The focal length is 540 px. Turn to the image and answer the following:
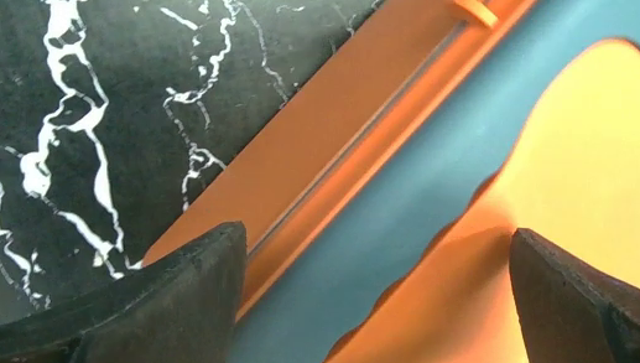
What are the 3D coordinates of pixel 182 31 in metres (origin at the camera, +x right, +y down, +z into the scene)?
(-0.063, -0.070, 0.258)

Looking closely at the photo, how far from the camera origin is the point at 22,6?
242 mm

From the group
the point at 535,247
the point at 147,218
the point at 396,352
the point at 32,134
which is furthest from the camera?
the point at 147,218

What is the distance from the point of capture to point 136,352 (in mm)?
88

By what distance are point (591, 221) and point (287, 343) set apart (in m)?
0.094

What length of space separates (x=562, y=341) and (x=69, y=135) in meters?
0.233

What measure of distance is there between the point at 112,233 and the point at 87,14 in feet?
0.339

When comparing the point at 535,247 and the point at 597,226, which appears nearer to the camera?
the point at 535,247

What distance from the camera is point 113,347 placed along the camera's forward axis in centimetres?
8.1

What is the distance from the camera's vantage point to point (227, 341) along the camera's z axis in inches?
5.33

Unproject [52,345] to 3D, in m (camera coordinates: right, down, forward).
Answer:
(-0.033, 0.020, 0.071)

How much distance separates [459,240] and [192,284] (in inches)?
2.67

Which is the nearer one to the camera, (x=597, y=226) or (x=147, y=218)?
(x=597, y=226)

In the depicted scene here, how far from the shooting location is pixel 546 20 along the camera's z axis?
13.3 centimetres

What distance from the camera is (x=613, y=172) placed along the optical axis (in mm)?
149

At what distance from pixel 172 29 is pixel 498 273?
0.189 metres

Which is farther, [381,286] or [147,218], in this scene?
[147,218]

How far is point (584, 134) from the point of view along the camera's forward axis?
141mm

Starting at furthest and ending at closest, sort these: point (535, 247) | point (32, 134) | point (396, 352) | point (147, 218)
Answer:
1. point (147, 218)
2. point (32, 134)
3. point (396, 352)
4. point (535, 247)

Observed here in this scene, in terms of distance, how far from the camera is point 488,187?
0.443ft

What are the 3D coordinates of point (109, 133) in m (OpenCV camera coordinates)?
(-0.097, -0.023, 0.263)

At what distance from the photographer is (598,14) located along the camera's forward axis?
134 millimetres

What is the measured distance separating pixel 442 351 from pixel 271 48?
17.6 cm
